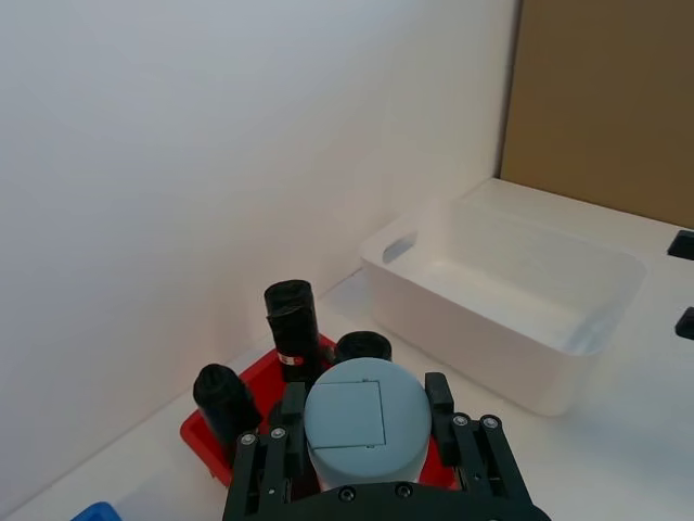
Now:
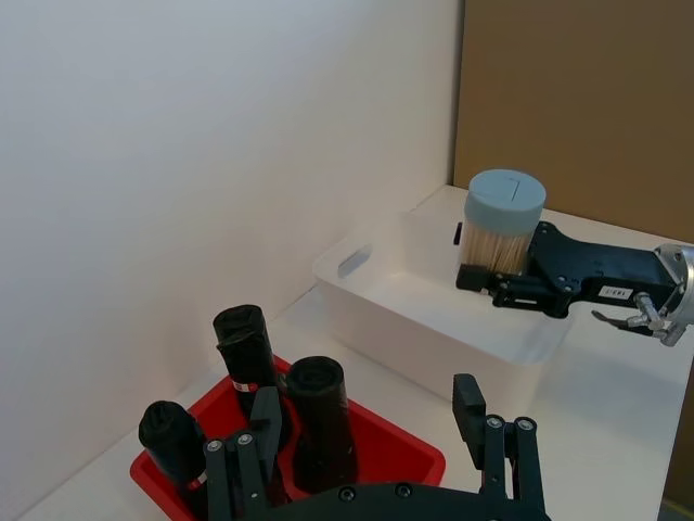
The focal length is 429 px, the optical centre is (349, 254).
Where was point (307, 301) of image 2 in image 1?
[350, 284]
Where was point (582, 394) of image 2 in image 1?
[634, 392]
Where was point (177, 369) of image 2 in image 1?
[224, 341]
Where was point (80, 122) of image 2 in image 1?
[148, 96]
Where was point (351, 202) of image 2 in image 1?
[398, 188]
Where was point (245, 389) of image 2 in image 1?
[290, 361]
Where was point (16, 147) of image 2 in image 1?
[92, 118]
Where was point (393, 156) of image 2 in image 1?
[442, 143]
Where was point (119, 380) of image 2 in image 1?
[172, 347]
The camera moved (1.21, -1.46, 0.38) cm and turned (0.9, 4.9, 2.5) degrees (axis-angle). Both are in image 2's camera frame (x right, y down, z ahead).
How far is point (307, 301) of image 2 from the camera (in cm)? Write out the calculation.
Match in image 1: (350, 284)
Lens distortion: small
Corrected for the turn = (350, 284) rotated by (-0.9, -4.9, -2.5) degrees = (315, 292)
Shift in y = 292 - 301 = -9 px, too small to triangulate
Depth by eye: about 68.0 cm
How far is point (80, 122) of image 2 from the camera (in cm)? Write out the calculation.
Match in image 1: (148, 96)
Lens distortion: small
Corrected for the turn = (148, 96) rotated by (-0.9, -4.9, -2.5) degrees = (96, 107)
Shift in x = 96 - 80 = 16 px
Pixels from centre = 96 - 349 = -253 px
Depth = (focal length * move right - pixels from centre * move ahead) / shift = (429 * 1.21 - (-253) * 0.38) / 16 = (519.09 - (-96.14)) / 16 = 615.23 / 16 = 38.5 cm
